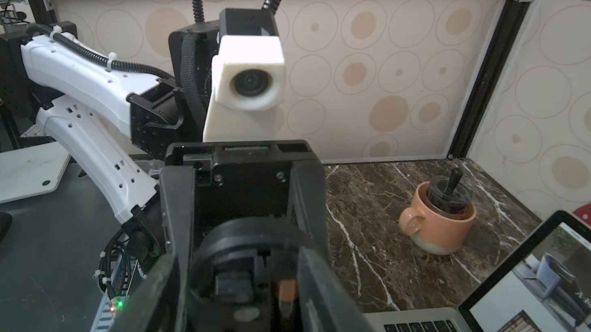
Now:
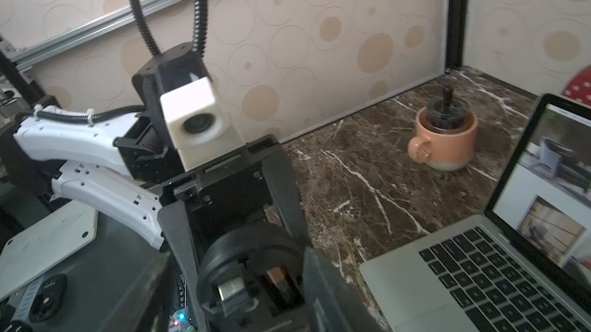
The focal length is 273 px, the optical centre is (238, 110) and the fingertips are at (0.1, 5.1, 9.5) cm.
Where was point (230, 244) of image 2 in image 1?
[250, 229]
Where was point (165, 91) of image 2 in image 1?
[230, 34]
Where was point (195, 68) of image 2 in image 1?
[267, 25]
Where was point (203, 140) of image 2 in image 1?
[247, 107]
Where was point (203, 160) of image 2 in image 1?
[226, 137]
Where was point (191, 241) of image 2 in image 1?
[192, 214]
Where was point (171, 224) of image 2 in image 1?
[174, 186]
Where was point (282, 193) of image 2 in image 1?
[308, 204]
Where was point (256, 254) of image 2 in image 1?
[281, 252]
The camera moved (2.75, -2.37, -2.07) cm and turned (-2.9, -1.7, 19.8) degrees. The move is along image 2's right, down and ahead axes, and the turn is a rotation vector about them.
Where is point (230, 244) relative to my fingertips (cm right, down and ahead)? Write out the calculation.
Same point in image 1: (250, 229)
Lens distortion: small
Corrected for the turn = (250, 229) rotated by (2.9, 1.7, -19.8) degrees = (294, 201)
Disparity in x = 294 - 230 = 64 px
Pixels from centre = 294 - 238 = 56 px
Depth = (focal length · move right - pixels from centre · move ahead) / disparity = (273 · 2.75 - 56 · (-2.07)) / 64 = (750.75 - (-115.92)) / 64 = 866.67 / 64 = 13.5 cm
Right of the camera ≈ -0.4 cm
Down from the camera ≈ 6.2 cm
Offset = (right, down, depth) - fingertips = (-0.4, 6.2, 13.5) - (0.1, 5.1, 9.5) = (-0.5, 1.1, 4.0) cm
If I closed now, would that point be between the fingertips? no
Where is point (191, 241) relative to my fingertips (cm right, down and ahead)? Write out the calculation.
Same point in image 1: (192, 214)
Lens distortion: small
Corrected for the turn = (192, 214) rotated by (2.9, 1.7, -19.8) degrees = (236, 206)
Disparity in x = 236 - 191 = 45 px
Pixels from centre = 236 - 238 = -2 px
Depth = (focal length · move right - pixels from centre · move ahead) / disparity = (273 · 2.75 - (-2) · (-2.07)) / 45 = (750.75 - 4.14) / 45 = 746.61 / 45 = 16.6 cm
Right of the camera ≈ -2.8 cm
Down from the camera ≈ 7.4 cm
Offset = (right, down, depth) - fingertips = (-2.8, 7.4, 16.6) - (0.1, 5.1, 9.5) = (-2.9, 2.3, 7.1) cm
If I closed now, would that point be between the fingertips? no
